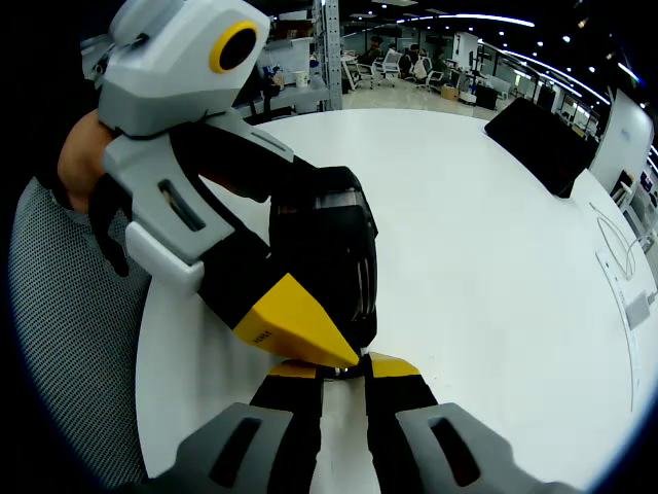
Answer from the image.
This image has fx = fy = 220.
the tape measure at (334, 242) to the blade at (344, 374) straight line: 7.9 cm
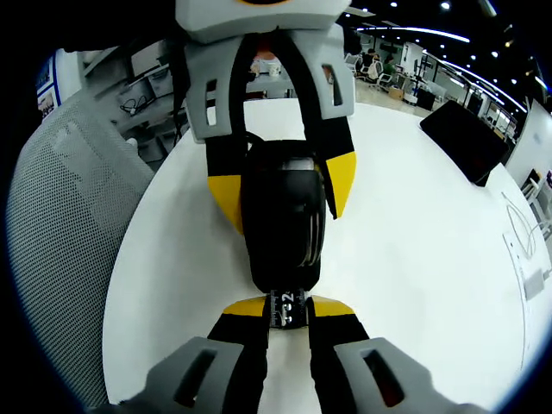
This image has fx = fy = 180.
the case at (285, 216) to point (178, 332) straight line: 12.4 cm
